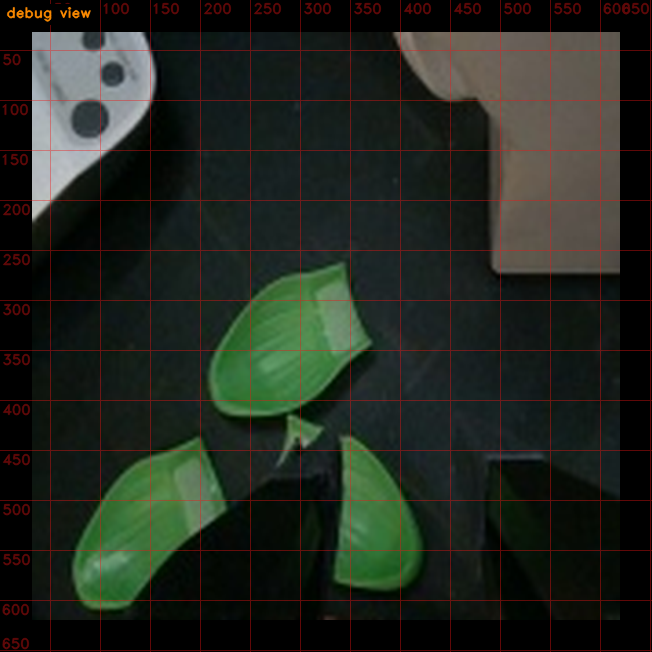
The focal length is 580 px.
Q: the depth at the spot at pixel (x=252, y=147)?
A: approx. 9.6 inches
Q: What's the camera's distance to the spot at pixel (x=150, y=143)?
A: approx. 10.1 inches
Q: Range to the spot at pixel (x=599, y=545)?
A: approx. 3.2 inches
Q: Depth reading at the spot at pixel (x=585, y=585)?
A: approx. 2.9 inches
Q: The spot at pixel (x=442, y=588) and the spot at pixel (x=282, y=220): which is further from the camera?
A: the spot at pixel (x=282, y=220)
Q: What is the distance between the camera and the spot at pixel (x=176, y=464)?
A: approx. 8.3 inches
